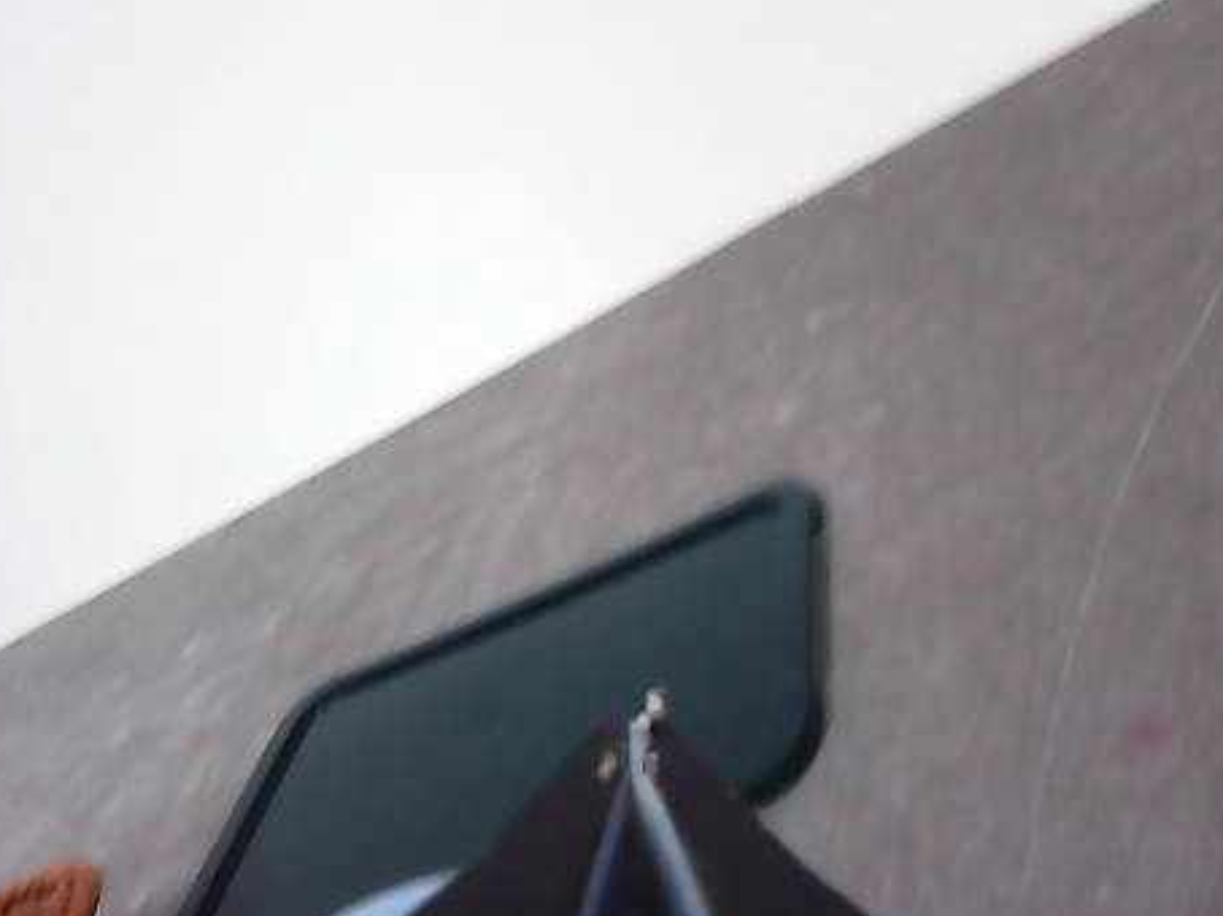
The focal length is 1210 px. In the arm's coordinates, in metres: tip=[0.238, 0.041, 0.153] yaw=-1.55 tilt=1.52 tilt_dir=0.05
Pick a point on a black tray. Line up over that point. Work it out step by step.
Black tray: at (557, 709)
Where the gripper would land: below the picture
Gap right in the picture: about -0.105 m
Gap up in the picture: about 0.263 m
Picture right, in the arm's axes = (cos(yaw), sin(yaw)) = (cos(-1.55), sin(-1.55)) = (0.021, -1.000)
Picture up, in the arm's axes = (-sin(yaw), cos(yaw)) = (1.000, 0.021)
Move = gap right * picture right + gap up * picture up = -0.105 * (0.021, -1.000) + 0.263 * (1.000, 0.021) = (0.261, 0.111) m
Goal = tip + move = (0.238, 0.041) + (0.261, 0.111) = (0.499, 0.152) m
Length of the move = sqrt(0.261^2 + 0.111^2) = 0.284 m
Lined up already (within 0.02 m)? 0.284 >= 0.02, so no
